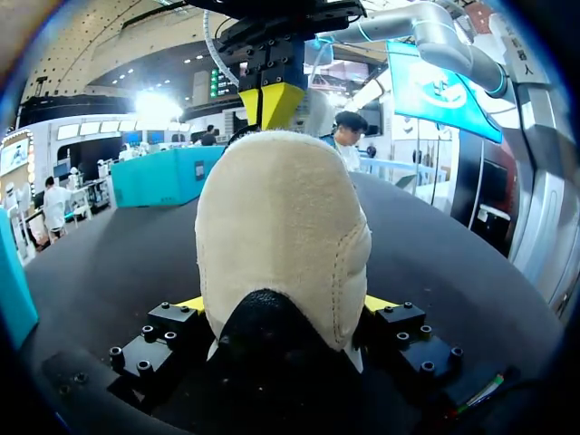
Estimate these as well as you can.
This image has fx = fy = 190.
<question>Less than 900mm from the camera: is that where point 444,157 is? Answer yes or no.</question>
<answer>No</answer>
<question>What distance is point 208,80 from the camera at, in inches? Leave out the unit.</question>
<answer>187.6</answer>
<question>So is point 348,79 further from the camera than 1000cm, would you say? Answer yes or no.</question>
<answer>No</answer>
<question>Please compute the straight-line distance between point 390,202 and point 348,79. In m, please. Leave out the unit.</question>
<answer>5.991</answer>
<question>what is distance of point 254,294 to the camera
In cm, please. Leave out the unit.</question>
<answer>6.4</answer>
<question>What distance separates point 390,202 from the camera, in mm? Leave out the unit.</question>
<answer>424</answer>
